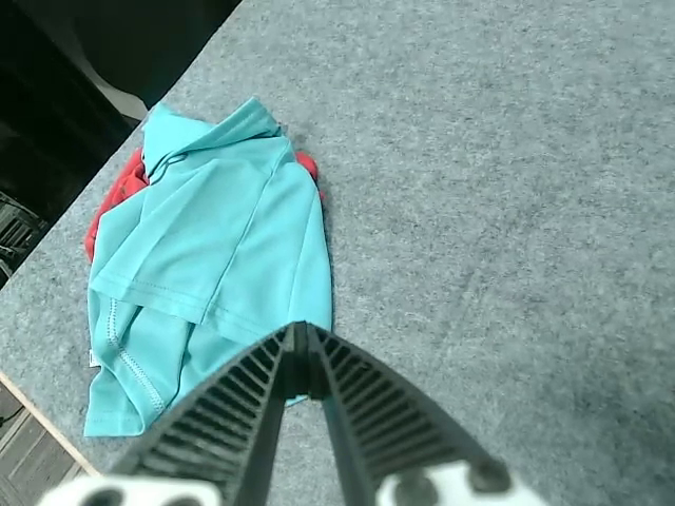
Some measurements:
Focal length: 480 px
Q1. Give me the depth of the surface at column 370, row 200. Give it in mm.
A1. The depth is 367 millimetres.

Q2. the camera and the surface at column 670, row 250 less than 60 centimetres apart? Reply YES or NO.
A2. YES.

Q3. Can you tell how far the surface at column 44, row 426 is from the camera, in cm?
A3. Estimated at 35.6 centimetres.

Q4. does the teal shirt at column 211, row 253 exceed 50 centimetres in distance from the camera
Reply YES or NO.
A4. NO.

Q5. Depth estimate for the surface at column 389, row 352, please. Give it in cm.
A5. Maybe 30.8 centimetres.

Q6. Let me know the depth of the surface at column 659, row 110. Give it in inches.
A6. Looks like 13.2 inches.

